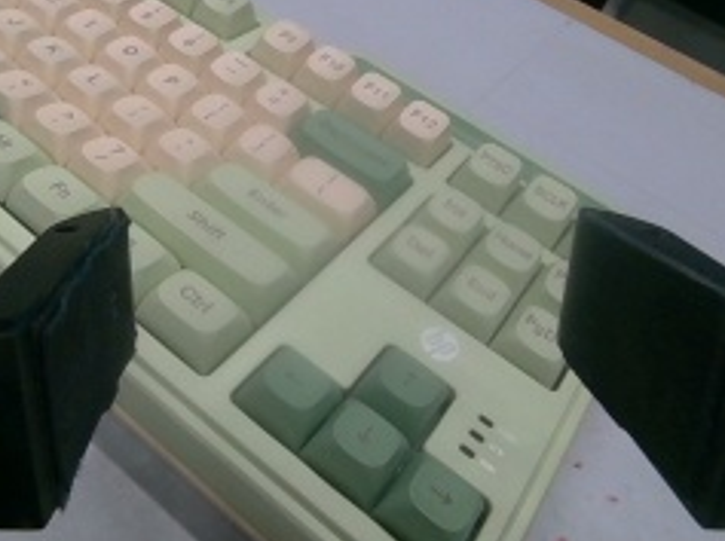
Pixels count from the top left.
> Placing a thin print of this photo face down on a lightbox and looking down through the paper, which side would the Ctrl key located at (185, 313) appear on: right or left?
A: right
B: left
A: right
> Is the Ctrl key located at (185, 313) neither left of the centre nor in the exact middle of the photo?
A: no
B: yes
A: no
